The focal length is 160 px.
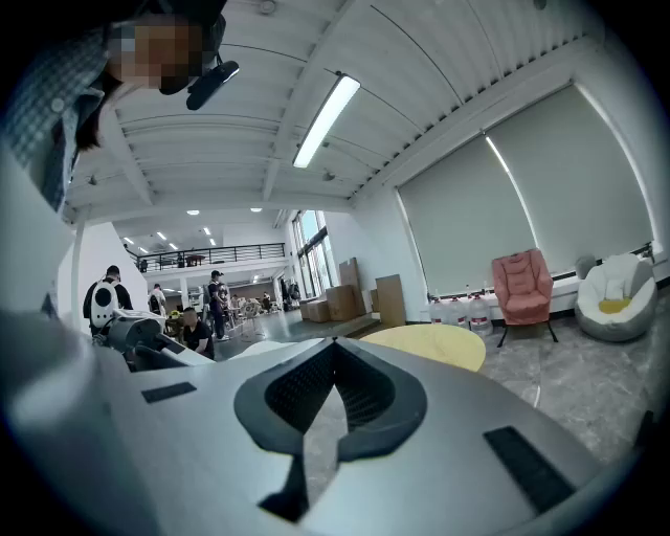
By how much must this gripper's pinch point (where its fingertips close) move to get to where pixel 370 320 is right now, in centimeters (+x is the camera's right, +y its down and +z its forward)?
(62.2, 100.5, 259.4)

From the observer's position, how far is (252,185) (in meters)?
2.088

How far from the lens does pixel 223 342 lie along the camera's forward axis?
8.099 feet

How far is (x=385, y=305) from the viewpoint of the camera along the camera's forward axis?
267.5 cm

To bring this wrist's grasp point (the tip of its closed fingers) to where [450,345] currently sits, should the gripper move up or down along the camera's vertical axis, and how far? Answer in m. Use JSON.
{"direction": "down", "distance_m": 0.241}

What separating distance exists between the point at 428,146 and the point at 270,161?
207.2cm

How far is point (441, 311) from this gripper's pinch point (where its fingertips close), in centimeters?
218.7

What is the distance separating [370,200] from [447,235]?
5.024 ft

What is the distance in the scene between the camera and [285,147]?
1436mm

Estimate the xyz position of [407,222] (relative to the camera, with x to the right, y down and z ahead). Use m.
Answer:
(1.168, -0.643, 2.395)

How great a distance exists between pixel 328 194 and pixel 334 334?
2.516 meters

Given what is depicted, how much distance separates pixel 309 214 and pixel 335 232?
1330 mm

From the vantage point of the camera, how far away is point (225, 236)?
3.965 m

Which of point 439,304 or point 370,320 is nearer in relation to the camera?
point 439,304

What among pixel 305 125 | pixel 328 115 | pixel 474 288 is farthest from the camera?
pixel 474 288

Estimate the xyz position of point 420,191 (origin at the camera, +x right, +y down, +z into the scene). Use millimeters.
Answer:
(1295, -1089, 2135)

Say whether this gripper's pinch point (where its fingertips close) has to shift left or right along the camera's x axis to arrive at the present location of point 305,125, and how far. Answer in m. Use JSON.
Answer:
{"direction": "left", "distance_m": 0.320}

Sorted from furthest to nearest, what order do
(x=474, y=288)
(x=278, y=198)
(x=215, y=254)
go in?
(x=215, y=254), (x=278, y=198), (x=474, y=288)

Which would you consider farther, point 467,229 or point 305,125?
point 467,229

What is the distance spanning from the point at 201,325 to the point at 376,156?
336.0cm

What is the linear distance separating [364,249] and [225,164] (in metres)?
2.671

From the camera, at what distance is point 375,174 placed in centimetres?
252.1

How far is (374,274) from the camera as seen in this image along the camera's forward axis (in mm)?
2949

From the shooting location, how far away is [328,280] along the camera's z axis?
4410 millimetres

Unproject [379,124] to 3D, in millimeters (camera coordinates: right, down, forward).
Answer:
(517, -1637, 1483)

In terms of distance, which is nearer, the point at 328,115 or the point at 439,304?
the point at 328,115

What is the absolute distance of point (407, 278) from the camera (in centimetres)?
235.2
